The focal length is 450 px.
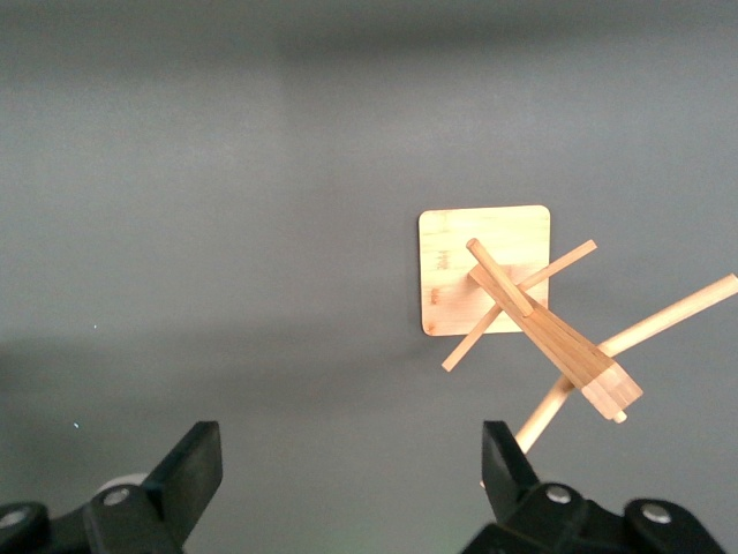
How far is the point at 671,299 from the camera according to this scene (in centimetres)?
57.2

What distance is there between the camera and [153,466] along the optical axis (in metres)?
0.63

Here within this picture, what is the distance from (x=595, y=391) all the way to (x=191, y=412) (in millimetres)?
543

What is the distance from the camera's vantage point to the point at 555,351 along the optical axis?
0.28 meters

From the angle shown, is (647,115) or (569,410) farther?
(569,410)

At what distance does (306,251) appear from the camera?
1.867 ft

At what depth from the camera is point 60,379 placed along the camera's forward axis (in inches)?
24.01

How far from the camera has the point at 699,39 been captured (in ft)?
1.68

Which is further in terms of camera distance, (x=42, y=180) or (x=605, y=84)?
(x=42, y=180)

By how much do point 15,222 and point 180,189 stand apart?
0.734 ft

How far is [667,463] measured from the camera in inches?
24.24

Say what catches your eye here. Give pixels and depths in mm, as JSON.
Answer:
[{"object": "wooden peg rack", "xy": [519, 300], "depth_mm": 340}]

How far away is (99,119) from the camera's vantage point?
54.4cm

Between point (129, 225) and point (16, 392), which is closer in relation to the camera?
point (129, 225)

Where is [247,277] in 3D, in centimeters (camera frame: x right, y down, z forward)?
(-16.2, -0.2, 57.8)

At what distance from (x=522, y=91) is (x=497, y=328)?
29.2 centimetres

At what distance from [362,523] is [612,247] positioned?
0.51 meters

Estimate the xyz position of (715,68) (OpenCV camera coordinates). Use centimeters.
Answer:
(40.2, -24.6, 51.8)
